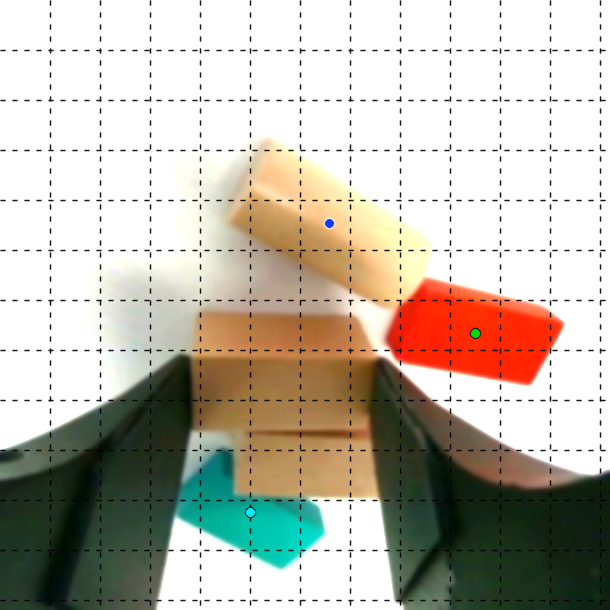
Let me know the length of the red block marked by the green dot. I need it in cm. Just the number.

5.2

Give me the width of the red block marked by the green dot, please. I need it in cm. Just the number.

2.7

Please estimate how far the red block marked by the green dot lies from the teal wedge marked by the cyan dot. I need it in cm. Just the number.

9.6

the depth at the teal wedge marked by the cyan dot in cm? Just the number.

17.1

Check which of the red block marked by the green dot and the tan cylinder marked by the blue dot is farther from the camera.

red block

